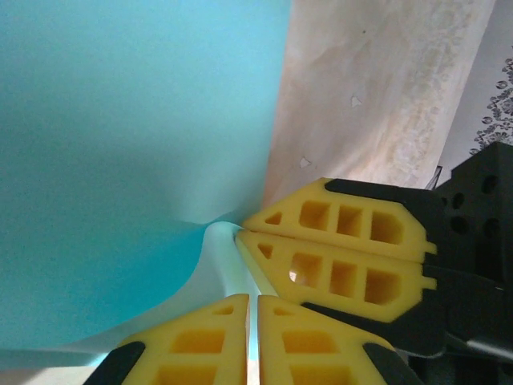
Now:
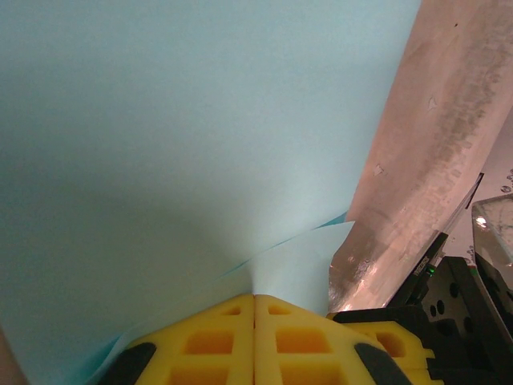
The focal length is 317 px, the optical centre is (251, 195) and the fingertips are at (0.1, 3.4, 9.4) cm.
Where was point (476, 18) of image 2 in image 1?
[388, 25]
